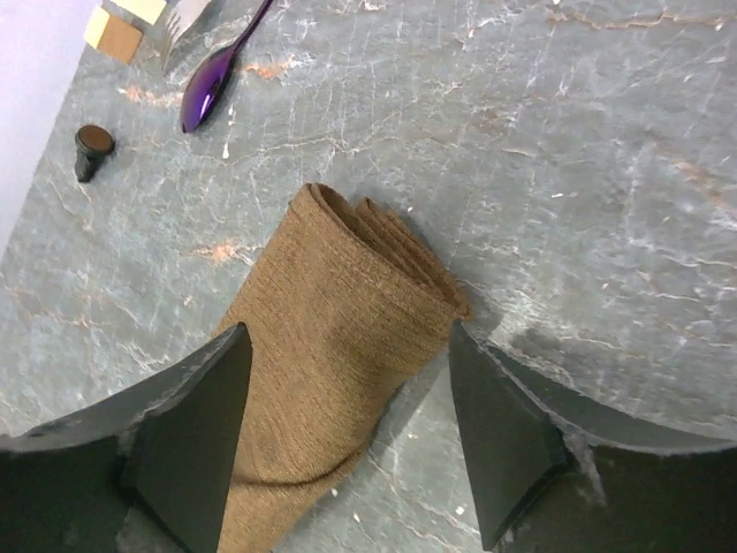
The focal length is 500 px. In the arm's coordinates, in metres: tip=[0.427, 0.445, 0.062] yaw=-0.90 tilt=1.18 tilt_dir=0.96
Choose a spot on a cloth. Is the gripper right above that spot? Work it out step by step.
Cloth: pixel (348, 304)
Going straight down, the gripper lands at: (388, 339)
Gap right in the picture ≈ -0.013 m
Gap up in the picture ≈ 0.012 m
Picture right, in the arm's axes = (cos(yaw), sin(yaw)) = (cos(-0.90), sin(-0.90)) = (0.622, -0.783)
Picture up, in the arm's axes = (-sin(yaw), cos(yaw)) = (0.783, 0.622)
Move = gap right × picture right + gap up × picture up = -0.013 × (0.622, -0.783) + 0.012 × (0.783, 0.622) = (0.001, 0.018) m
Target = tip + move = (0.427, 0.445) + (0.001, 0.018) = (0.428, 0.463) m
Distance to move = √(0.001² + 0.018²) = 0.018 m
Lined up (within 0.02 m)? 0.018 < 0.02, so yes
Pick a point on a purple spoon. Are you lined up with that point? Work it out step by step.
Purple spoon: pixel (212, 74)
Going straight down, the gripper lands at: (388, 339)
Gap right in the picture ≈ -0.122 m
Gap up in the picture ≈ 0.154 m
Picture right, in the arm's axes = (cos(yaw), sin(yaw)) = (cos(-0.90), sin(-0.90)) = (0.622, -0.783)
Picture up, in the arm's axes = (-sin(yaw), cos(yaw)) = (0.783, 0.622)
Move = gap right × picture right + gap up × picture up = -0.122 × (0.622, -0.783) + 0.154 × (0.783, 0.622) = (0.045, 0.191) m
Target = tip + move = (0.427, 0.445) + (0.045, 0.191) = (0.472, 0.636) m
Distance to move = √(0.045² + 0.191²) = 0.196 m
Lined up (within 0.02 m)? 0.196 ≥ 0.02, so no
